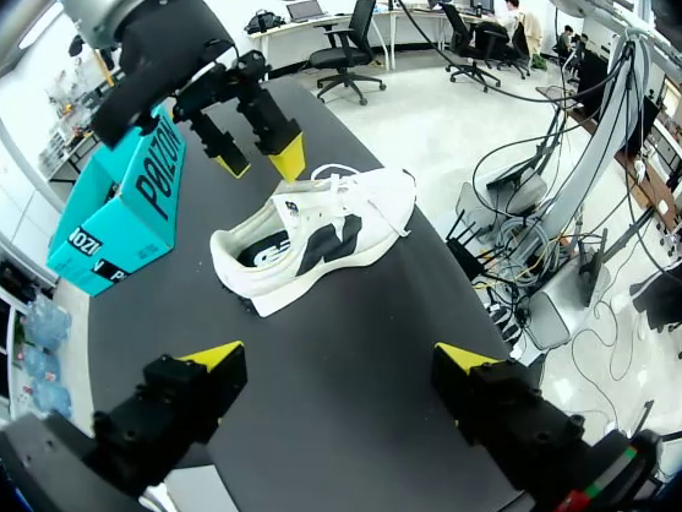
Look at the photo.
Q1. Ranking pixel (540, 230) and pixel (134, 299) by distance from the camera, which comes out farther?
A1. Pixel (540, 230)

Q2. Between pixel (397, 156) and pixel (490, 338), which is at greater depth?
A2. Pixel (397, 156)

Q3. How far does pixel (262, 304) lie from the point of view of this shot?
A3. 315 mm

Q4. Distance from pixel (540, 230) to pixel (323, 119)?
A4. 872 mm

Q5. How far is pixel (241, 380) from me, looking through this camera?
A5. 95 mm

